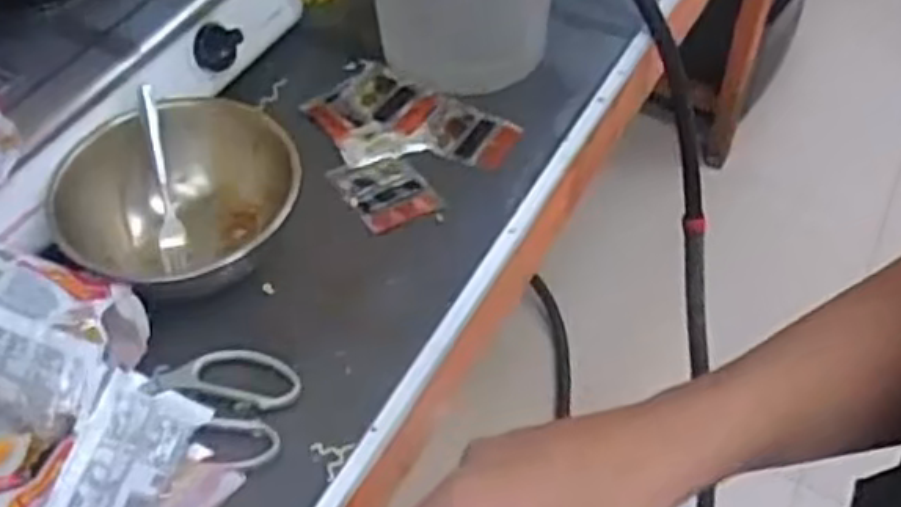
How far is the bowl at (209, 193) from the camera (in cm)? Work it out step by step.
Edges: (45, 198), (298, 198)
True size ≈ 20.4 cm
Size in the image = 298 - 45 = 253 px
Focal length ≈ 1000 px
Distance = focal length × true size / size in the image = 1000 × 20.4 / 253 = 80.6 cm
